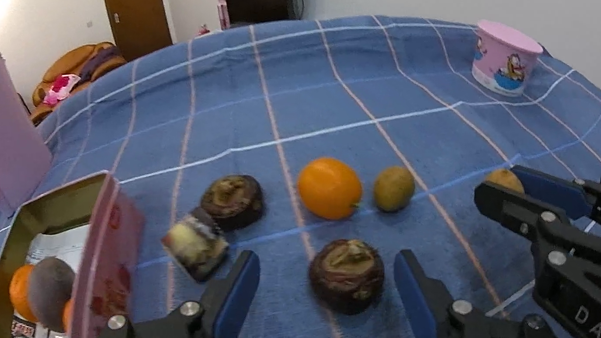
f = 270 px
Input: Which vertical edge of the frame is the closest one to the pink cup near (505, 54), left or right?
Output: Right
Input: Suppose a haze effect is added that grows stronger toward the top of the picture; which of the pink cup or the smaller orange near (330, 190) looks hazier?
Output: The pink cup
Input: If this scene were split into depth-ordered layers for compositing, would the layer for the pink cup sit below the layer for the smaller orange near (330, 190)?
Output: Yes
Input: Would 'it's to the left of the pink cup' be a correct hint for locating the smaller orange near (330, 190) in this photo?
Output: Yes
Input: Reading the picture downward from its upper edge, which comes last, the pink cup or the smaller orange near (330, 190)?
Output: The smaller orange
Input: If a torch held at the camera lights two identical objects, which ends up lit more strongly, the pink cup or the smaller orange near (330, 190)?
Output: The smaller orange
